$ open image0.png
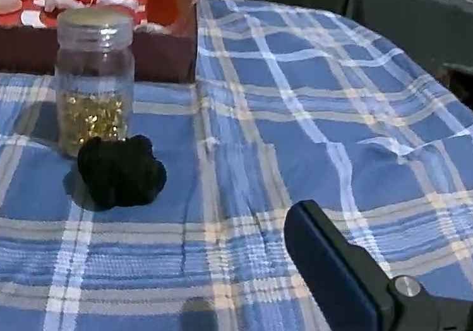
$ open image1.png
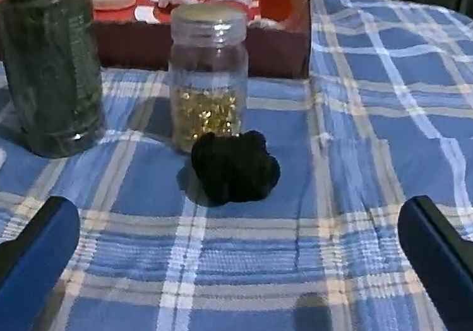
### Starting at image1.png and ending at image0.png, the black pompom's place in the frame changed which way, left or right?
left

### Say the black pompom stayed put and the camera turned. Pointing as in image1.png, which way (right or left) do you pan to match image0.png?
right

